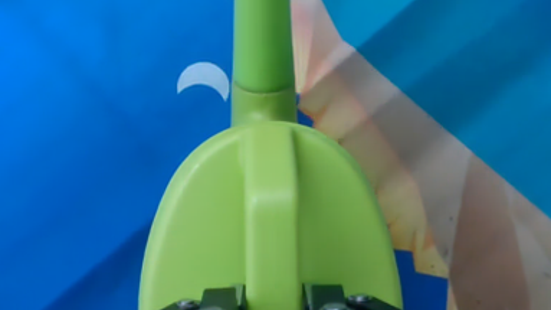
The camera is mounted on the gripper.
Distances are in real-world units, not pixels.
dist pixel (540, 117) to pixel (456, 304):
14.1 centimeters.
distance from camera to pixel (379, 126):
44.8 centimeters.
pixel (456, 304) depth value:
44.8 centimeters.
